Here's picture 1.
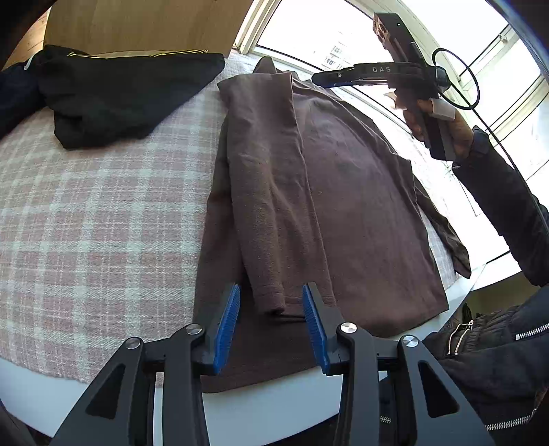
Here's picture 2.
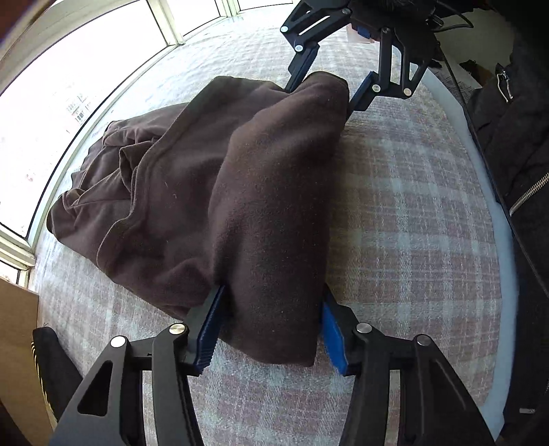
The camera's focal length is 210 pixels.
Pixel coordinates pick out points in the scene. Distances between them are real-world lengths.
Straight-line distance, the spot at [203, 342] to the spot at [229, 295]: 3.7 cm.
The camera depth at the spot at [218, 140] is 15.7 cm.
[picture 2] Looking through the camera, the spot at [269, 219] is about 10.0 cm away.
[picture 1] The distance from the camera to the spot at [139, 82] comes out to 18.1 cm.
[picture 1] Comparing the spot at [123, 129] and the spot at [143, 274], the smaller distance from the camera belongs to the spot at [143, 274].
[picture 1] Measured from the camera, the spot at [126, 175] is 15.9 cm away.
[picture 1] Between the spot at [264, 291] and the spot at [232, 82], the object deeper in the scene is the spot at [232, 82].
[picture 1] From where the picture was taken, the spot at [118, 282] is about 12.4 cm away.
